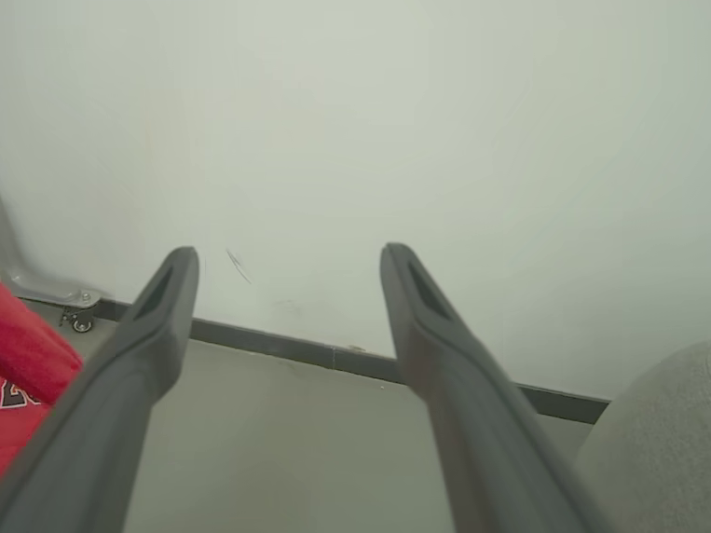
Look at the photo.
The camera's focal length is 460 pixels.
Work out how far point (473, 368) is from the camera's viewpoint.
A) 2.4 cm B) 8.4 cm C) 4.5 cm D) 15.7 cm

B) 8.4 cm

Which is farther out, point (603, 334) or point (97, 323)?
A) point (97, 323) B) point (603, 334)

A) point (97, 323)

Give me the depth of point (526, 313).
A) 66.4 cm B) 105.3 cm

A) 66.4 cm

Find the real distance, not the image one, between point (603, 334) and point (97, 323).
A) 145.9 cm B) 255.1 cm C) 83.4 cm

C) 83.4 cm

